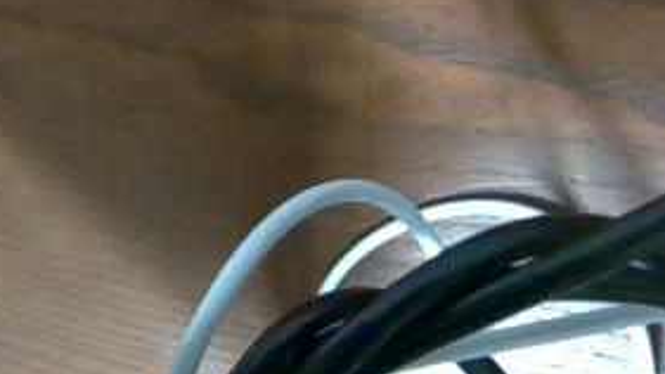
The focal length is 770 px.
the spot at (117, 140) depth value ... 0.197 m
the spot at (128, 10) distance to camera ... 0.189 m
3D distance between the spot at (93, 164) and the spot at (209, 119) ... 0.040 m
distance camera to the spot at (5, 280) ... 0.221 m
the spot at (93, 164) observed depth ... 0.201 m
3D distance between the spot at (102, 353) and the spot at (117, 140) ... 0.062 m
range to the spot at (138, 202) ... 0.197 m
